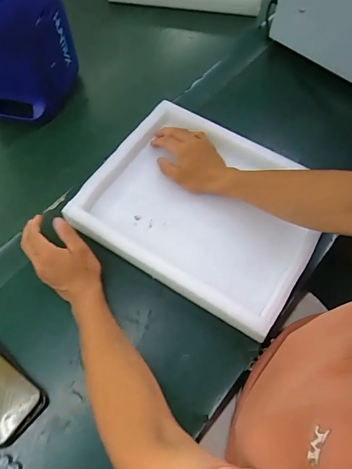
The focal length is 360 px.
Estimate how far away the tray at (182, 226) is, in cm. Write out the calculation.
Opposite edges: (112, 154), (303, 272)
True size ≈ 36.4 cm
Apparent size = sqrt((303 - 112)^2 + (272 - 154)^2) = 225 px
Distance from the camera = focal length * true size / apparent size = 360 * 36.4 / 225 = 58.2 cm
